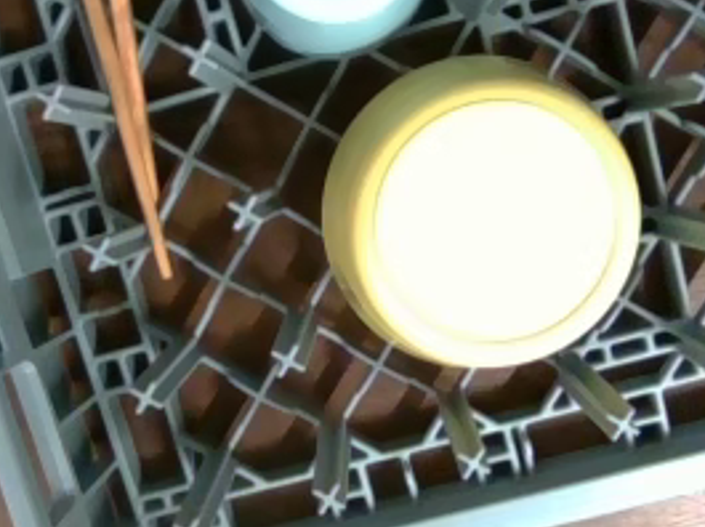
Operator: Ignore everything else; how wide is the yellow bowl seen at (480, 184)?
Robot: 10.7 centimeters
